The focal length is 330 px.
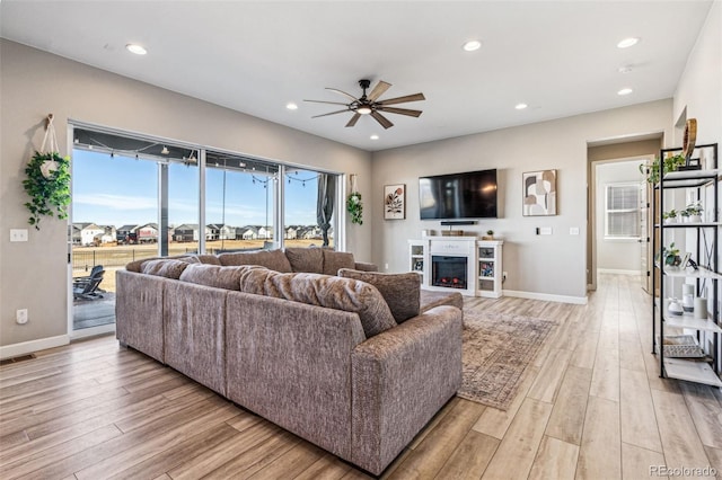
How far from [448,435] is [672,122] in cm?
522

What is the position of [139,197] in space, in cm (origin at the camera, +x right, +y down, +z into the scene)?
(-276, -53, 413)

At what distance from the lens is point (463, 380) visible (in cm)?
254

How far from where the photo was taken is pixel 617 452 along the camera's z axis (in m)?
1.73

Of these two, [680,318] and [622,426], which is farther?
[680,318]

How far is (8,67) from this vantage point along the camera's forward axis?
3057 mm

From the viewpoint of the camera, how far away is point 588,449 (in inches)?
69.4

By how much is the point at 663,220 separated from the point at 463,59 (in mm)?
2317

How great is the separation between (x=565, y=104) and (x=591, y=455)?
4.56 meters

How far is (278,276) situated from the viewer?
6.64ft

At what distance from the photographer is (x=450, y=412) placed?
210 centimetres

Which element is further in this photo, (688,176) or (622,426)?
(688,176)

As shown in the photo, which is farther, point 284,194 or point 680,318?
point 284,194

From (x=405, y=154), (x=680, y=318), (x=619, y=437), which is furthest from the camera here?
(x=405, y=154)

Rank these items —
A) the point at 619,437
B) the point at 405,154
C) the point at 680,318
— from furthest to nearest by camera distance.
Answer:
the point at 405,154 > the point at 680,318 > the point at 619,437

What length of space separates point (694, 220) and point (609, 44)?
1.81 meters

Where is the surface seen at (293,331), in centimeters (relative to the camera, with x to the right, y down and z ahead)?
(-36, 49, 176)

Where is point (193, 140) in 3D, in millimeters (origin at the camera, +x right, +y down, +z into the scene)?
(-2228, -1328, 4414)

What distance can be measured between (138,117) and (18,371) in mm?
2789

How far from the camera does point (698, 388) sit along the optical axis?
94.7 inches

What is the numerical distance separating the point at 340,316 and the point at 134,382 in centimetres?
202

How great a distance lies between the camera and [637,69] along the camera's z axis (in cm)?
365

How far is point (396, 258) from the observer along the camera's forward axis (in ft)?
23.7
